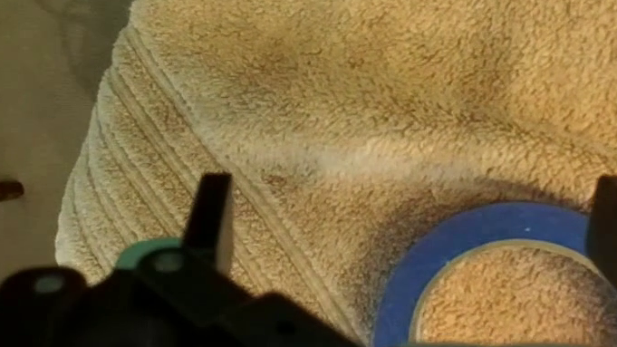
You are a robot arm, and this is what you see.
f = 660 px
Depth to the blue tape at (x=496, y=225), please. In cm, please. 24
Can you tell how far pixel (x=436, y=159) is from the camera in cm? 26
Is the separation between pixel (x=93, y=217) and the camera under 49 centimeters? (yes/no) Yes.
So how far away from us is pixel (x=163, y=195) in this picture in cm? 30
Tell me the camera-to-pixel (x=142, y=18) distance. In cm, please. 30
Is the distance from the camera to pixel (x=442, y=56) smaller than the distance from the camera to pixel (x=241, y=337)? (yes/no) No.
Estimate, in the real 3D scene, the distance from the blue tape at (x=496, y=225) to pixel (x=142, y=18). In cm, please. 18
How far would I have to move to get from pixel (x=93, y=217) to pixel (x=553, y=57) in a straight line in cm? 22
